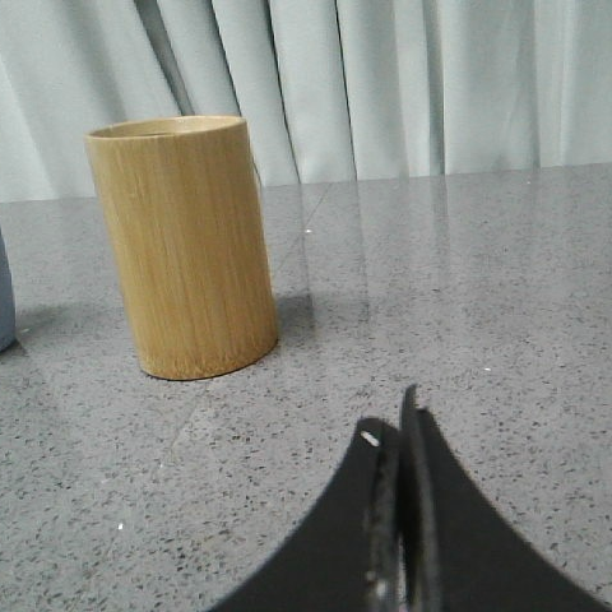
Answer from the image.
> The bamboo holder less wide than 20 cm?
yep
> Please estimate the real-world length of the bamboo holder, taking its longest visible dimension. (in cm) Roughly is fine.
approx. 15 cm
> Is the blue cup farther from the camera than the bamboo holder, or is it the other way around?
the blue cup
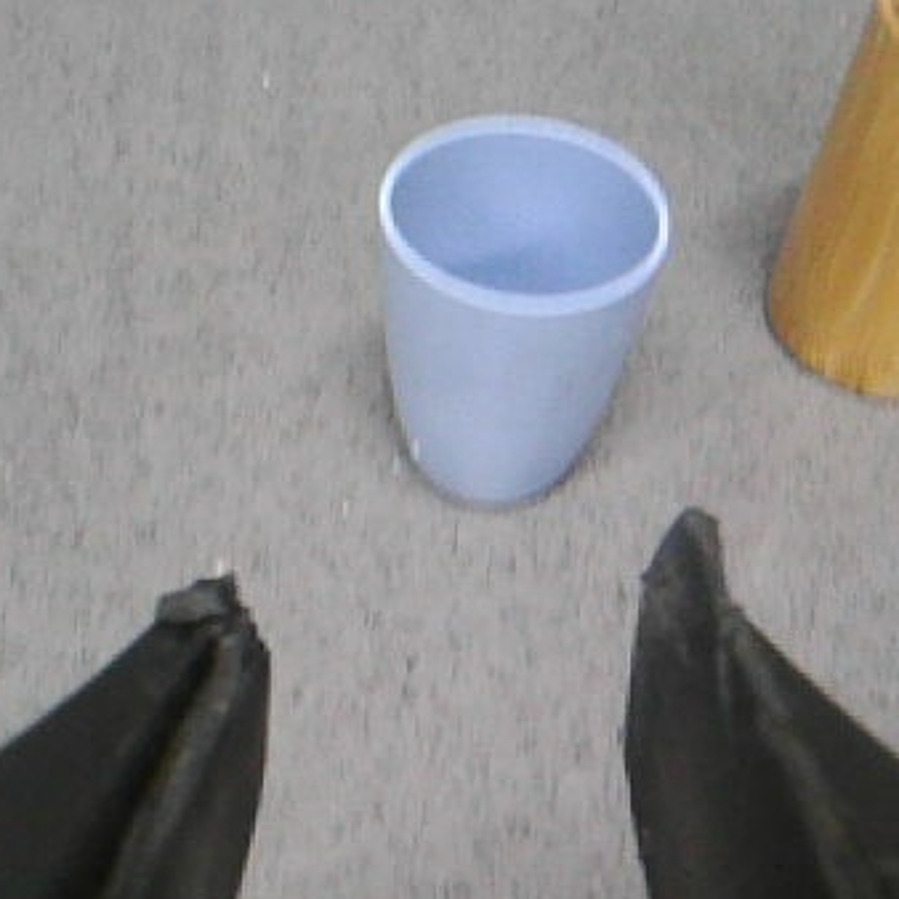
> The blue cup less wide than 10 cm?
yep
> Please estimate the real-world length of the blue cup, taking its longest visible dimension. (in cm) Roughly is fine.
approx. 12 cm
